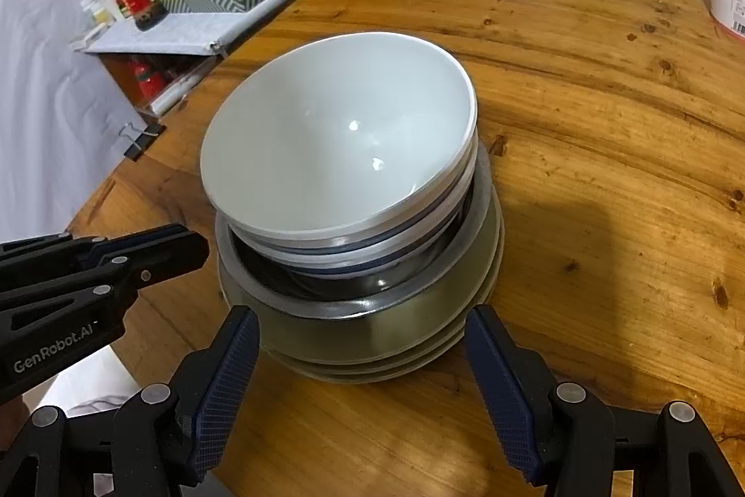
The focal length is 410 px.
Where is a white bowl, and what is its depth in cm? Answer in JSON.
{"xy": [354, 129], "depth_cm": 20.3}
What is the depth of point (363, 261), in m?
0.14
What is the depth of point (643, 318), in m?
0.16
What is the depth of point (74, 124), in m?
0.94
